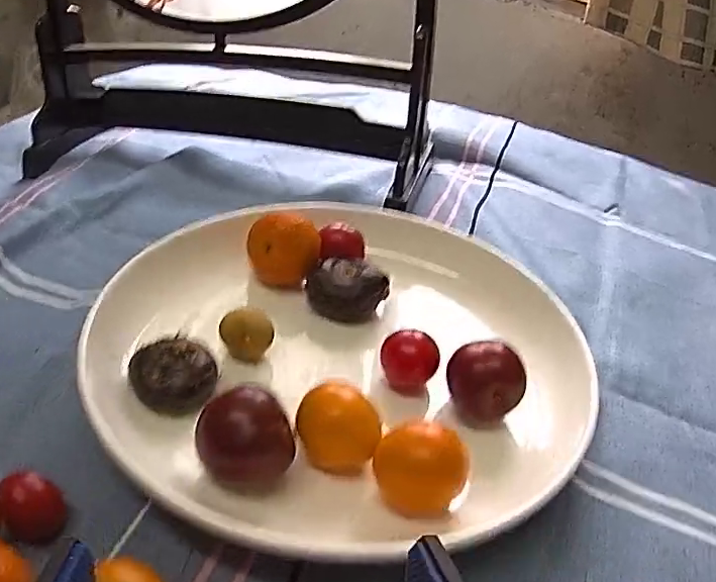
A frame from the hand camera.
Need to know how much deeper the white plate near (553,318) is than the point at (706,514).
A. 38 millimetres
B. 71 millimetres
B.
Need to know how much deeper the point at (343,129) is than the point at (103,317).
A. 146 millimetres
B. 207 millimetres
B.
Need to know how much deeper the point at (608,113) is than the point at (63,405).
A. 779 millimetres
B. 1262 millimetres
A.
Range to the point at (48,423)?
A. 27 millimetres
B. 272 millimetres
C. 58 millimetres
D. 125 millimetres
B.
